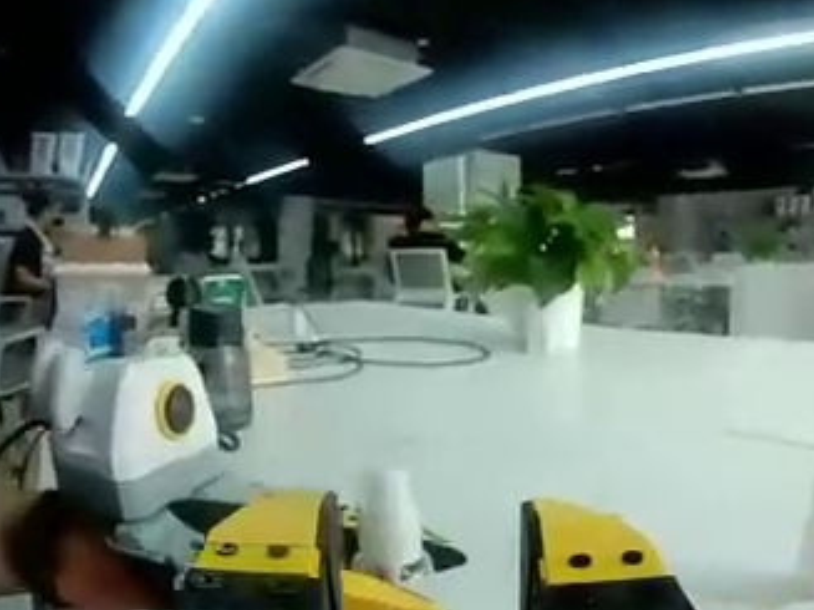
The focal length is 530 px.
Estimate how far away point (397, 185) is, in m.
5.640
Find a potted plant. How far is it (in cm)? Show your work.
Position in the image: (541, 245)
Endpoints: (505, 292), (608, 210)
Size in pixels = √((608 - 505)² + (292 - 210)²) = 132 px
Actual size ≈ 24.4 cm
Distance = focal length · actual size / size in pixels = 530 · 24.4 / 132 = 98.0 cm
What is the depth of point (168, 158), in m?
5.427
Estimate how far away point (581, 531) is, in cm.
8.4
